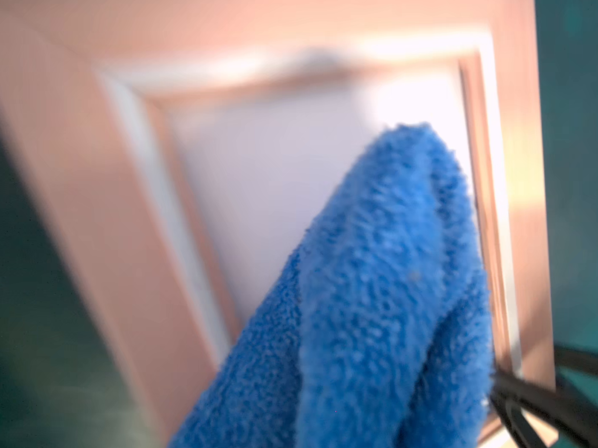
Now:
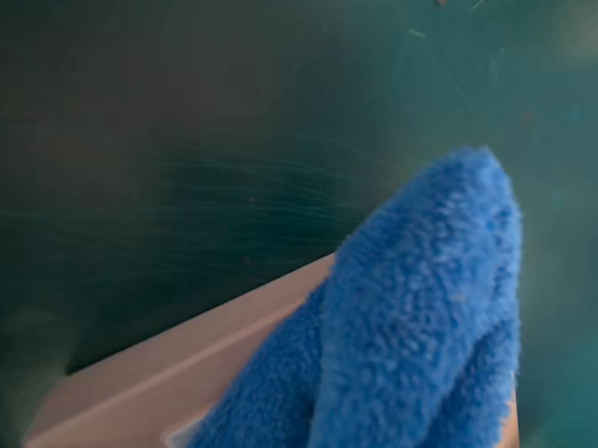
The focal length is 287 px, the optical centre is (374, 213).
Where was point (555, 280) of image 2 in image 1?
[579, 139]
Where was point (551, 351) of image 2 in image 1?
[583, 239]
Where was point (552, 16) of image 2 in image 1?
out of view
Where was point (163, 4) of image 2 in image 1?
out of view
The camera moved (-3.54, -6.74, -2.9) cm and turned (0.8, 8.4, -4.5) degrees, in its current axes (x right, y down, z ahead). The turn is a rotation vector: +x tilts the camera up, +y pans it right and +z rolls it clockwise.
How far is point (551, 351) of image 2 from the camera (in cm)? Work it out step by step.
In image 1: (583, 239)
Lens distortion: small, but non-square pixels can throw off triangulation
Depth ≈ 20.3 cm
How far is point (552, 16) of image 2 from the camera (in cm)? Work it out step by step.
In image 1: out of view, so can't triangulate
Depth ≈ 14.0 cm
